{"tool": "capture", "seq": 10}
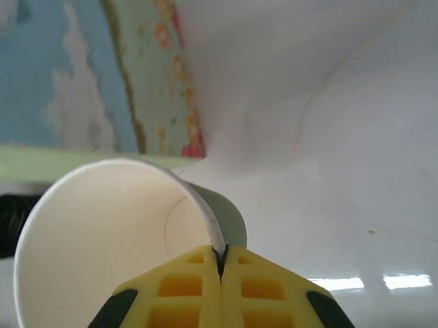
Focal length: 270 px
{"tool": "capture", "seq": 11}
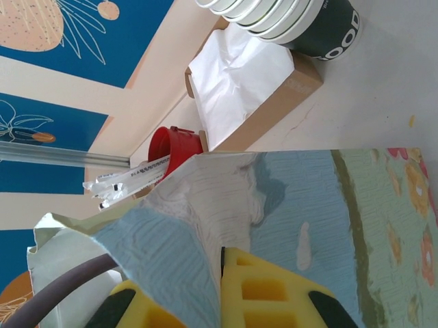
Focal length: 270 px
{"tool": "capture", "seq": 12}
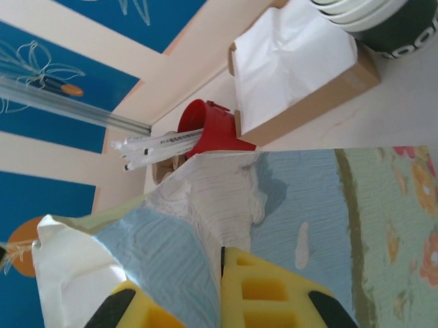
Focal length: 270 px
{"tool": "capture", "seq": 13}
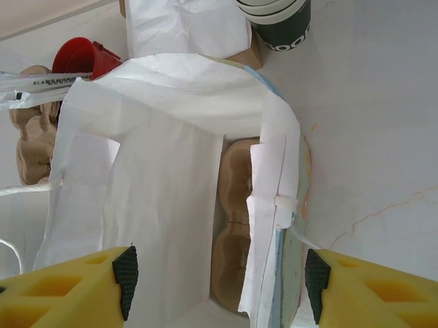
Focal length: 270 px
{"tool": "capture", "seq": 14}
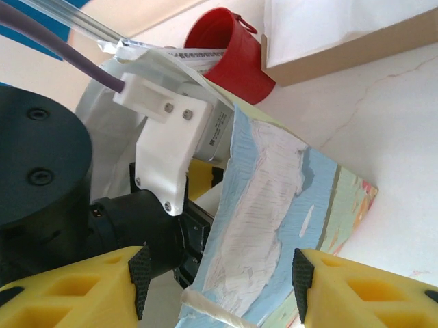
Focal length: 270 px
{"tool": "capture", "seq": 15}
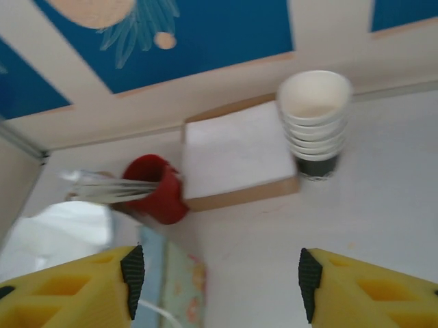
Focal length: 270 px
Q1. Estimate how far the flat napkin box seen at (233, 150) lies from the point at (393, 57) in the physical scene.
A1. about 343 millimetres

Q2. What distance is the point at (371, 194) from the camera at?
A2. about 438 millimetres

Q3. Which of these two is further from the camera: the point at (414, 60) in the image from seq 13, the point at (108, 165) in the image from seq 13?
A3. the point at (414, 60) in the image from seq 13

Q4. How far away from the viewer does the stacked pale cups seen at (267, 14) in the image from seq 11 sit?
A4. about 243 millimetres

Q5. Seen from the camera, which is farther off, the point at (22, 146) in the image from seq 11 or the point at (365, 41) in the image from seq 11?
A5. the point at (22, 146) in the image from seq 11

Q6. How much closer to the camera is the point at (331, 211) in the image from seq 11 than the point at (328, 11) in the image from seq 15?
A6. 292 millimetres

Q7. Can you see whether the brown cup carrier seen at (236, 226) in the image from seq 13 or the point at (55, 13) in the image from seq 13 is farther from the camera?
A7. the point at (55, 13) in the image from seq 13

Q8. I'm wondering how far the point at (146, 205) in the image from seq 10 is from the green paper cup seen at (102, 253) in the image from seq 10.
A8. about 33 millimetres

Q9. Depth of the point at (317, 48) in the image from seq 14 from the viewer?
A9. about 316 millimetres

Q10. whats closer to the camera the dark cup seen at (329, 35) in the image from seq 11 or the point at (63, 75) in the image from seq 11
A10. the dark cup seen at (329, 35) in the image from seq 11

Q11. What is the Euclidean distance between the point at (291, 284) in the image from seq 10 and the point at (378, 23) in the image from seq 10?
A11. about 289 millimetres

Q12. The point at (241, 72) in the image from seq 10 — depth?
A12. about 311 millimetres

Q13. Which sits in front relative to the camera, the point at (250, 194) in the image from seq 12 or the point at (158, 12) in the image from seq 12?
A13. the point at (250, 194) in the image from seq 12

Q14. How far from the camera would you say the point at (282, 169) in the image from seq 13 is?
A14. about 129 millimetres

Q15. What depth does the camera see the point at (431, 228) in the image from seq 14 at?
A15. about 255 millimetres

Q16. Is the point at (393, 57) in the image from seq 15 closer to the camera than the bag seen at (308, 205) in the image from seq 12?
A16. no

